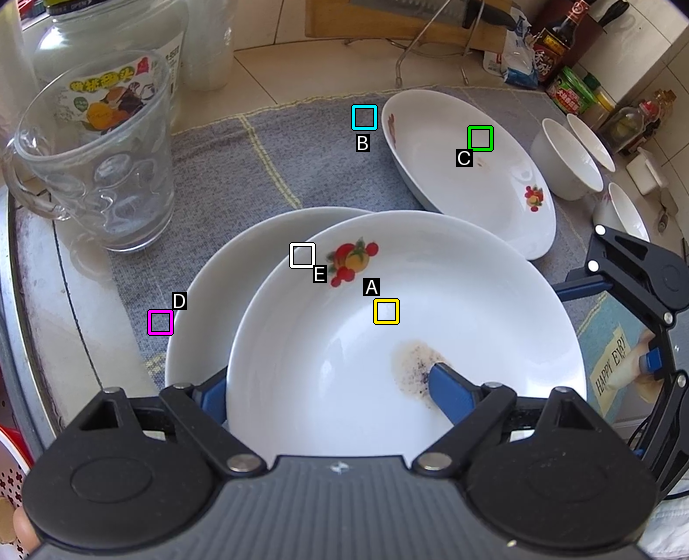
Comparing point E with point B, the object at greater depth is point B.
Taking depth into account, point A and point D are 121 millimeters apart.
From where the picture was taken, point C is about 289 millimeters away.
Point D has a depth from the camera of 155 millimeters.
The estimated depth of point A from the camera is 160 millimeters.
